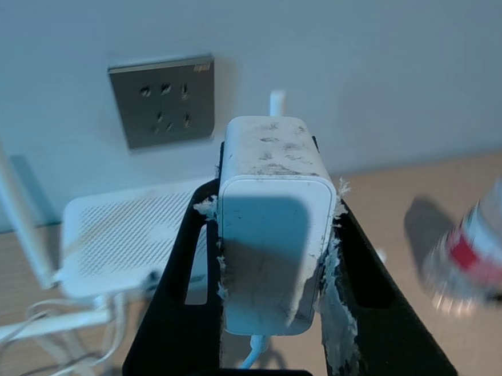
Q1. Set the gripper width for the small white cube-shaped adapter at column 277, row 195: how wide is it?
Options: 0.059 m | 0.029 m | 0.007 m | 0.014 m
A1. 0.029 m

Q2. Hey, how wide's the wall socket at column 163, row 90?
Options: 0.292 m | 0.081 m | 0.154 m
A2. 0.081 m

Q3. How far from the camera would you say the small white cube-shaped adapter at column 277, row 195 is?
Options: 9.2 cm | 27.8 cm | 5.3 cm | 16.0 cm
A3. 9.2 cm

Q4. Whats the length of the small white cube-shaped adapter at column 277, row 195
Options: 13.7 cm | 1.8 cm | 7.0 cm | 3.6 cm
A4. 7.0 cm

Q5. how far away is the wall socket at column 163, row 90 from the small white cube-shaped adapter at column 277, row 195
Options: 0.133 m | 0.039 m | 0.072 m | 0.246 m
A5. 0.246 m

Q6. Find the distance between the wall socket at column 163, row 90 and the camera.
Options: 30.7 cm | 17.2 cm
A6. 30.7 cm

